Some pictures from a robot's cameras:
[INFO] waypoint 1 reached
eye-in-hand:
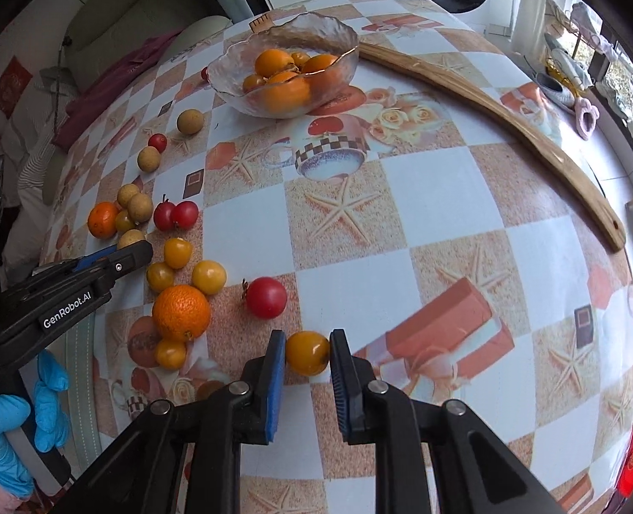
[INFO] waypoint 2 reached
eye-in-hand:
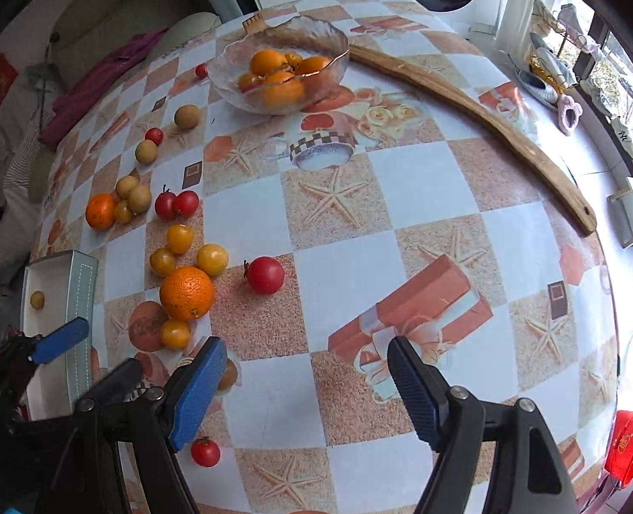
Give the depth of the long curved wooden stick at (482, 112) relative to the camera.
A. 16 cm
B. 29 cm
A. 16 cm
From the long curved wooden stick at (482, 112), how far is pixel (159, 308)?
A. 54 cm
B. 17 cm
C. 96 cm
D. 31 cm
D. 31 cm
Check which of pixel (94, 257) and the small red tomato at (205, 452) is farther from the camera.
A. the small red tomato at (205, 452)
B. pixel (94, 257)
B. pixel (94, 257)
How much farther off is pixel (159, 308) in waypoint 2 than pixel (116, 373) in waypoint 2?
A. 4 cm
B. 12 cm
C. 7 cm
C. 7 cm
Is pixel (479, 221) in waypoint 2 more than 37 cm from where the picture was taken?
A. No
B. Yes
A. No
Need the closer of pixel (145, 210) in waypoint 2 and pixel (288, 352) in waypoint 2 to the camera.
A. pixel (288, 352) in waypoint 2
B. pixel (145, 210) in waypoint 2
A. pixel (288, 352) in waypoint 2
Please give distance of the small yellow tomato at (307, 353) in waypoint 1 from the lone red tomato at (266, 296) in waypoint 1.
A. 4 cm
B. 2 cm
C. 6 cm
A. 4 cm
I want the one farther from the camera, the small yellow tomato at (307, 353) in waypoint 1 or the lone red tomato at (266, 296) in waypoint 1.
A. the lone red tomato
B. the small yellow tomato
A. the lone red tomato
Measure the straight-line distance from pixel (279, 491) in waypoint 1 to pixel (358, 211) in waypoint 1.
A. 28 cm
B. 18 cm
B. 18 cm
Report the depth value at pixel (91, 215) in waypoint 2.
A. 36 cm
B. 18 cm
B. 18 cm
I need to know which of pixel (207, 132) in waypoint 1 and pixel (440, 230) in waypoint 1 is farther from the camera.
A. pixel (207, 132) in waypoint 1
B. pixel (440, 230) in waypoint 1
A. pixel (207, 132) in waypoint 1
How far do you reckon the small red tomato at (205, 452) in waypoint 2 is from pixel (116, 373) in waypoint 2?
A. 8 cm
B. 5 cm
A. 8 cm
